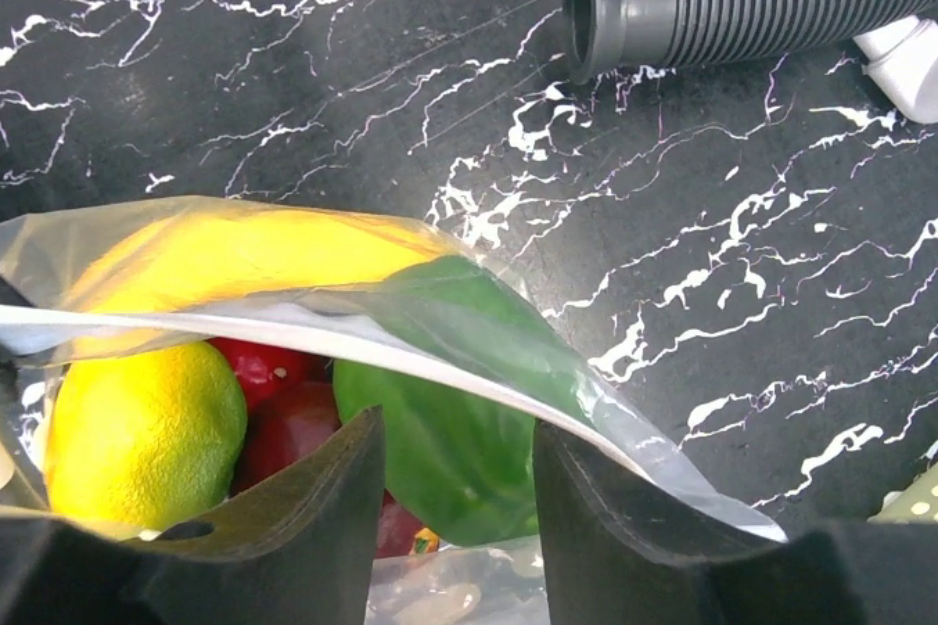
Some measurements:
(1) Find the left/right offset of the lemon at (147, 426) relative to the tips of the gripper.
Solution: It's 94 millimeters left.
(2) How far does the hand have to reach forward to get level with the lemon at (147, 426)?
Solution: Roughly 16 millimeters ahead of the tips.
